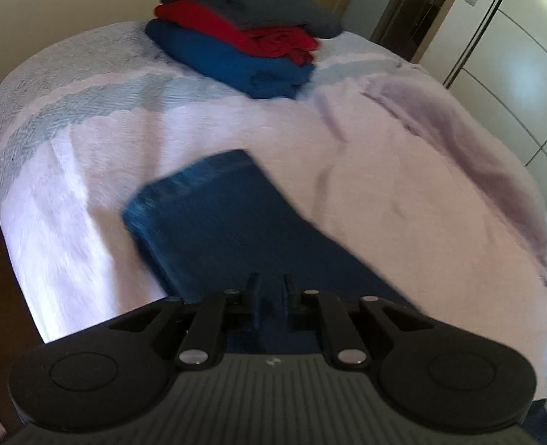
Looking through the camera, pixel 96,204 is about 5.8 inches away.
The distance from the camera to pixel 497,280 comes out to 12.8 inches.
From the camera's viewpoint, the farther of pixel 85,181 and pixel 323,172 is pixel 323,172.
Pixel 55,278 lies at roughly 4.5 inches from the camera.
The distance from the camera to pixel 193,83 comes out to 10.9 inches.
In this image, the depth of pixel 428,81 is roughly 19.5 inches.
